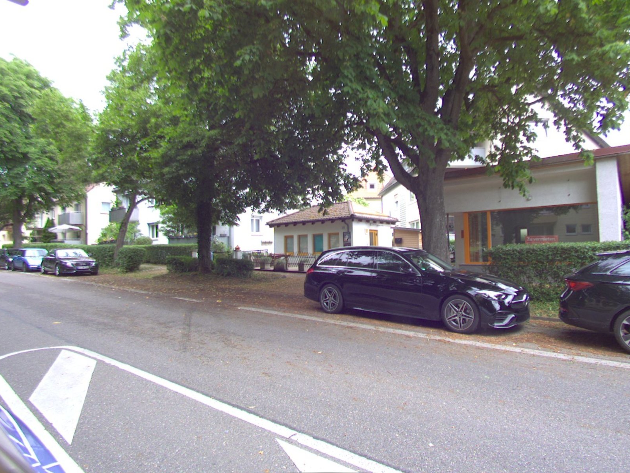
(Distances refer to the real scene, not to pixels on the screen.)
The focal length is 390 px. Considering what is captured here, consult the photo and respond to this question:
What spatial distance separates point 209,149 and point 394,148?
6176 millimetres

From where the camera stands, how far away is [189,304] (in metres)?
10.1

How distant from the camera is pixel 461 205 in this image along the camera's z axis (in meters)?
14.7

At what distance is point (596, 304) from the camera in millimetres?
5465

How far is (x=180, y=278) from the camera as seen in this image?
17.1 m

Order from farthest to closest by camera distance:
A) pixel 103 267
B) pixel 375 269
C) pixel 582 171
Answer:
pixel 103 267 > pixel 582 171 > pixel 375 269

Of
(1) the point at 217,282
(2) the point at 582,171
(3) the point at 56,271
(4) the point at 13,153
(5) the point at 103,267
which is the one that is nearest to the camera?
(2) the point at 582,171

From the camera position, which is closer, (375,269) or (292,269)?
(375,269)

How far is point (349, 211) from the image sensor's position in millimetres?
21453

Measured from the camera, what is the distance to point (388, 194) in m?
37.6

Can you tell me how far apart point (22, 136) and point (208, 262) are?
25.1 m

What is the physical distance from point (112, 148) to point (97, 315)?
309 inches

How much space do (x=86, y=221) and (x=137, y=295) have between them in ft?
123

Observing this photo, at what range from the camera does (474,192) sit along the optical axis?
14424 mm

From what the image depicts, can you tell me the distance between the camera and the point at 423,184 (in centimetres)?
1019

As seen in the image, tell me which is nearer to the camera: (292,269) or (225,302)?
(225,302)

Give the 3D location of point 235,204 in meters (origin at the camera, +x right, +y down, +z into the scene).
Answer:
(-3.82, -1.51, 19.13)

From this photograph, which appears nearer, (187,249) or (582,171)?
(582,171)

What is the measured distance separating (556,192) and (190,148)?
472 inches

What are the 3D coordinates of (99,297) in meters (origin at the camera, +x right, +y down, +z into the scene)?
(-6.25, 1.72, 11.70)

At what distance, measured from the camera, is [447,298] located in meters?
6.72

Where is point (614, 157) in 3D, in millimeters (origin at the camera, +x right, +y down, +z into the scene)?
(8849, -2253, 11254)

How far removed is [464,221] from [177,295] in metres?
10.3
